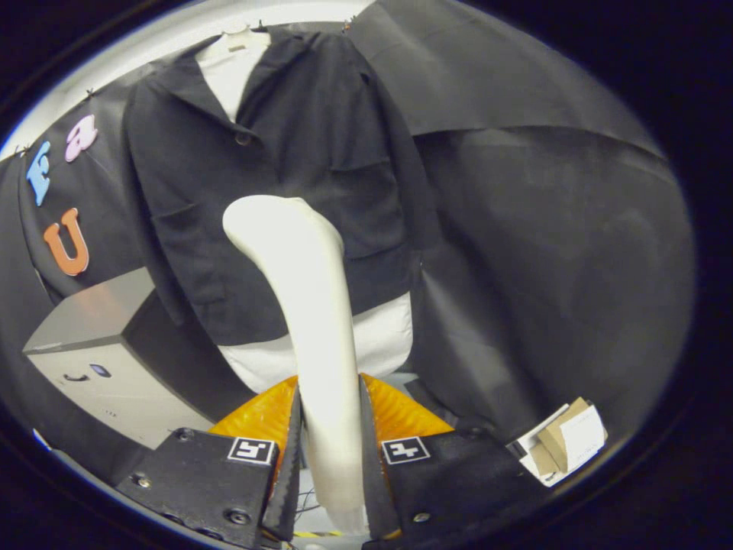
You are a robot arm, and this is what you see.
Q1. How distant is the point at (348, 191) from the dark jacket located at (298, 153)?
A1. roughly 80 mm

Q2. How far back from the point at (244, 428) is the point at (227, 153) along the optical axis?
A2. roughly 136 mm

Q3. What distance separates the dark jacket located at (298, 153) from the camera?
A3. roughly 241 mm

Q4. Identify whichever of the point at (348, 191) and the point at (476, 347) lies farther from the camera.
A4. the point at (476, 347)

